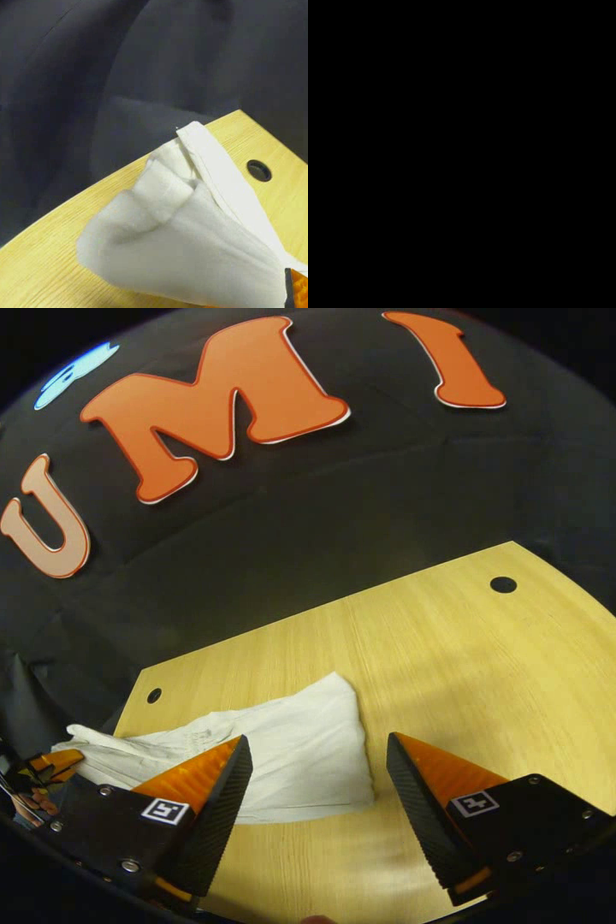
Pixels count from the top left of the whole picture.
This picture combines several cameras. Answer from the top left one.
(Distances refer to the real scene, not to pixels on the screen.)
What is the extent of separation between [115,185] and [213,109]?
1.149 ft

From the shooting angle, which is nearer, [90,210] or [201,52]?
[90,210]

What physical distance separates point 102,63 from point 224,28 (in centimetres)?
25.5

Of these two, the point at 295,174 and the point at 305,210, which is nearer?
the point at 305,210

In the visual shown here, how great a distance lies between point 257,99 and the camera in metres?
0.502

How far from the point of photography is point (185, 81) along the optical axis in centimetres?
51.7

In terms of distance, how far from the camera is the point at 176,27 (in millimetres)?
429

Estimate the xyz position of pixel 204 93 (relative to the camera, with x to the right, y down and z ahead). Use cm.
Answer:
(10.8, -15.8, 53.6)

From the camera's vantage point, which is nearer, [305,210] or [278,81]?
[305,210]

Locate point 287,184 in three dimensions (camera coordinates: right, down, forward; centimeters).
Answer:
(26.2, 7.0, 42.0)

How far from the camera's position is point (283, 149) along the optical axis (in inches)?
20.16

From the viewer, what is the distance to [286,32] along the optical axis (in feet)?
1.181

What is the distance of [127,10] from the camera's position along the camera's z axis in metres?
0.386

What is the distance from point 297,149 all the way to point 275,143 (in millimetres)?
54

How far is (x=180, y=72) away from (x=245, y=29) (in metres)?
0.167

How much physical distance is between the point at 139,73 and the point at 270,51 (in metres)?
0.275

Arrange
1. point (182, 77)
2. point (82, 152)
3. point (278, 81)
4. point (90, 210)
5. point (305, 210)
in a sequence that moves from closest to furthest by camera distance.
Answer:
point (90, 210) < point (305, 210) < point (278, 81) < point (182, 77) < point (82, 152)

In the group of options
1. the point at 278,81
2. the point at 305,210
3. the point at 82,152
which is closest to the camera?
the point at 305,210

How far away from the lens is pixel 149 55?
473mm

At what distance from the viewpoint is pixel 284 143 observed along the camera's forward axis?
512mm

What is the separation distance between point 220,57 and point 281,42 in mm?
131

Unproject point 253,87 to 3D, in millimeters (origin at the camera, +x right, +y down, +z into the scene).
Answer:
(209, -174, 491)

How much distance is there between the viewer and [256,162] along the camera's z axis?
0.447 metres
